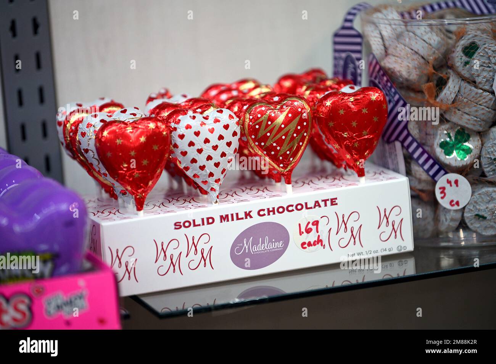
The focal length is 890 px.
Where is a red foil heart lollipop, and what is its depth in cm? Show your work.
Position in the image: (353, 122)
Edge pixels: (348, 86), (359, 176)
Size in pixels = √((359 − 348)² + (176 − 86)²) = 91 px
Physical size ≈ 5.4 cm
Distance = focal length × physical size / size in pixels = 890 × 5.4 / 91 = 52.8 cm
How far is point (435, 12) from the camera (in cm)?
61.2
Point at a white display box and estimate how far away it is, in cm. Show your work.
Position in the image: (251, 228)
Edge pixels: (90, 247), (410, 208)
Size in pixels = √((410 − 90)² + (247 − 208)²) = 322 px
Physical size ≈ 18.8 cm
Distance = focal length × physical size / size in pixels = 890 × 18.8 / 322 = 52.0 cm
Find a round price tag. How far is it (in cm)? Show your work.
Position in the image: (453, 191)
Edge pixels: (441, 177), (464, 205)
Size in pixels = √((464 − 441)² + (205 − 177)²) = 36 px
Physical size ≈ 2.3 cm
Distance = focal length × physical size / size in pixels = 890 × 2.3 / 36 = 56.9 cm
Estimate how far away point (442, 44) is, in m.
0.535
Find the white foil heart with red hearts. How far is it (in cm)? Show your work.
Position in the image: (206, 147)
Edge pixels: (207, 113), (212, 201)
Size in pixels = √((212 − 207)² + (201 − 113)²) = 88 px
Physical size ≈ 5.0 cm
Distance = focal length × physical size / size in pixels = 890 × 5.0 / 88 = 50.6 cm
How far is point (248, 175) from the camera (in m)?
0.587
